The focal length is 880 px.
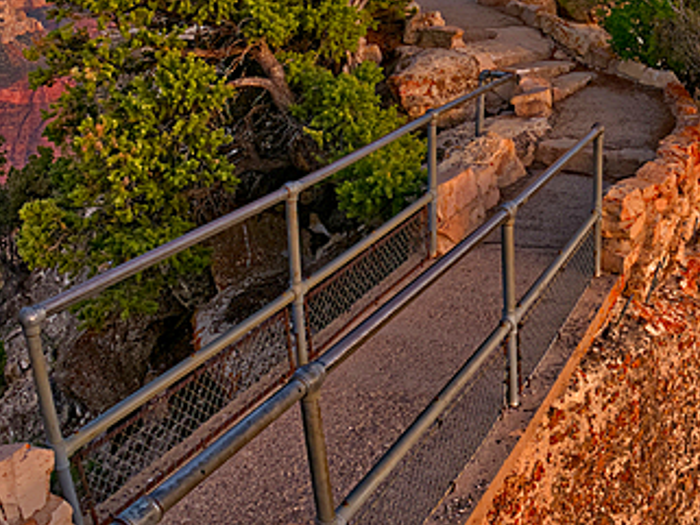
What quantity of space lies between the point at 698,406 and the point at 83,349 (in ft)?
32.4

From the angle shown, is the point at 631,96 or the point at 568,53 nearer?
the point at 631,96

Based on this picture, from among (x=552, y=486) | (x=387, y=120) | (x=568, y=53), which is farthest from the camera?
(x=568, y=53)

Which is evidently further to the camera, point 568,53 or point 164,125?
point 568,53

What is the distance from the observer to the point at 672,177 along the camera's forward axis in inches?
292

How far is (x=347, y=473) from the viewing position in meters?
4.97

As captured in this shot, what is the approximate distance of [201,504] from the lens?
4855mm

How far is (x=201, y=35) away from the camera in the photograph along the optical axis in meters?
12.2

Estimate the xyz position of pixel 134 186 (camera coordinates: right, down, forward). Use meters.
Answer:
(-2.32, -0.89, 11.12)

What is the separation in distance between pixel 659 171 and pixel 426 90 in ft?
14.3

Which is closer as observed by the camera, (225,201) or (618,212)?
(618,212)

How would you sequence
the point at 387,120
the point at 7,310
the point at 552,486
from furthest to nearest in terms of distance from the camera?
the point at 7,310
the point at 387,120
the point at 552,486

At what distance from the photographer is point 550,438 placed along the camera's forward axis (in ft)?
18.8

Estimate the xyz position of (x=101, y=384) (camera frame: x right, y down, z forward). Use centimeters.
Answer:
(-337, 176, 1408)

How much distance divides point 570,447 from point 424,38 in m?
8.80

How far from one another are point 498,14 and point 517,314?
14.1m

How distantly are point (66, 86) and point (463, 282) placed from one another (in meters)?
6.89

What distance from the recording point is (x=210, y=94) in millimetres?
11029

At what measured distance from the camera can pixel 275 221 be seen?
42.8 ft

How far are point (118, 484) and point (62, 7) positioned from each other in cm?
798

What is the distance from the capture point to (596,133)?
6413 mm

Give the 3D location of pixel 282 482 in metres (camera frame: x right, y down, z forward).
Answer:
(-0.31, 1.19, 5.00)

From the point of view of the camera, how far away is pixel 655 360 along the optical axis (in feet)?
21.8
